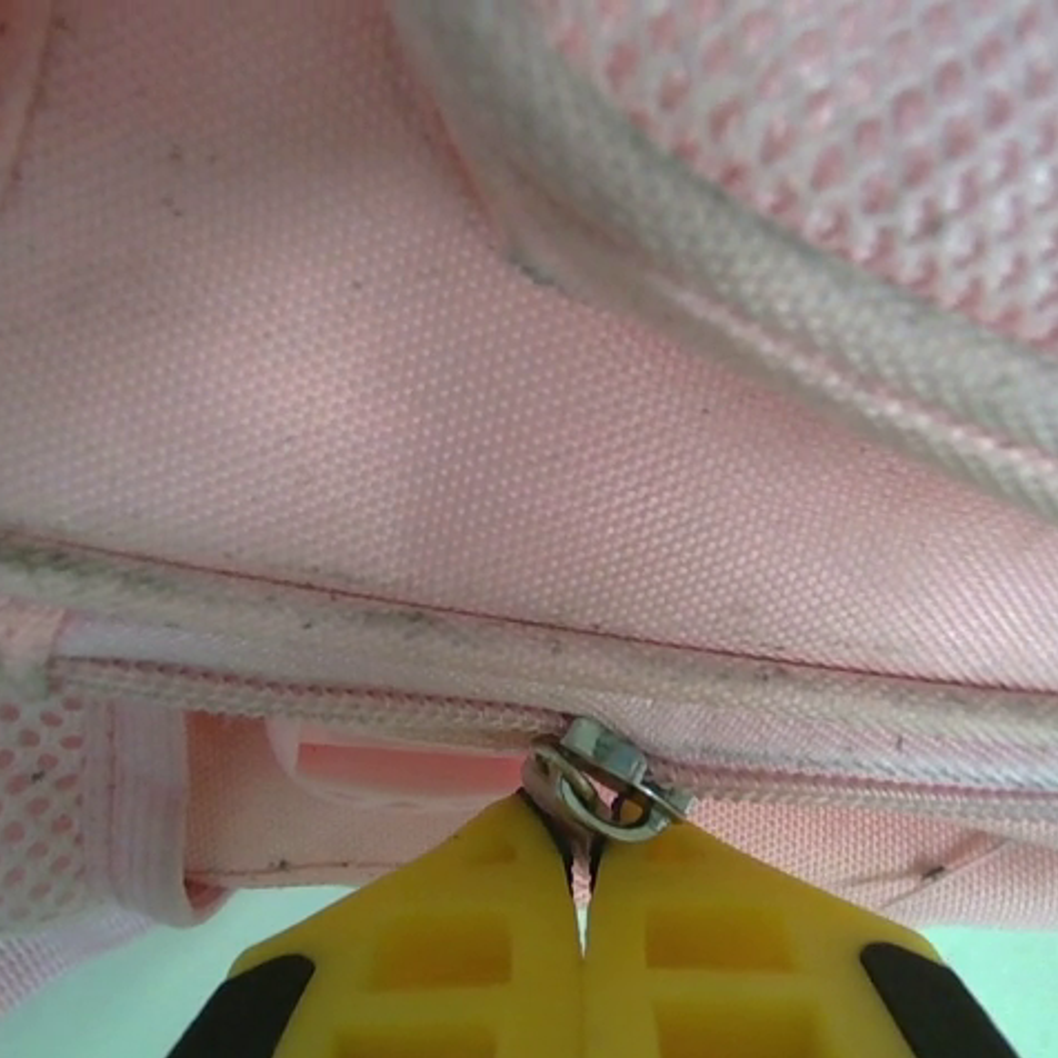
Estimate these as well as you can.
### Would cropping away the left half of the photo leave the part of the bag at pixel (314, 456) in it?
no

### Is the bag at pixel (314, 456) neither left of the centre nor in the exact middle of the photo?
no

